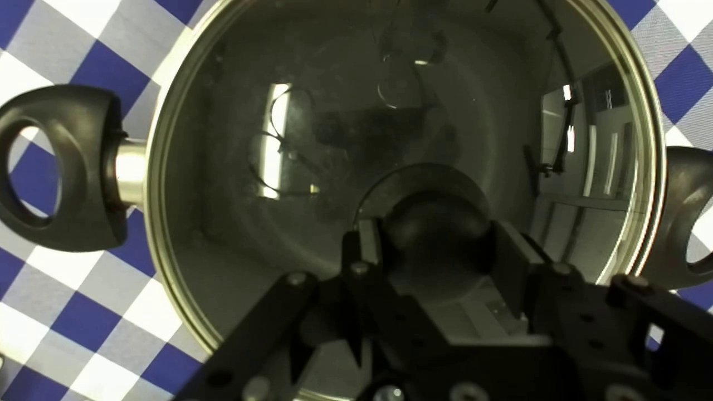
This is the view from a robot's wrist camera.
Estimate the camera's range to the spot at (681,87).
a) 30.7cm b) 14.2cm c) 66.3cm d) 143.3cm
a)
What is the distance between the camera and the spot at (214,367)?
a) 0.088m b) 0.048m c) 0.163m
a)
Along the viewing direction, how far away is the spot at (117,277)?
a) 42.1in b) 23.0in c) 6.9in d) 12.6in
d)
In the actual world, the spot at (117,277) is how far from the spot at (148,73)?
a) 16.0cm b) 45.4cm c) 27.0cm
a)
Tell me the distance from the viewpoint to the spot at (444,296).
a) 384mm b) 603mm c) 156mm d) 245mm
c)
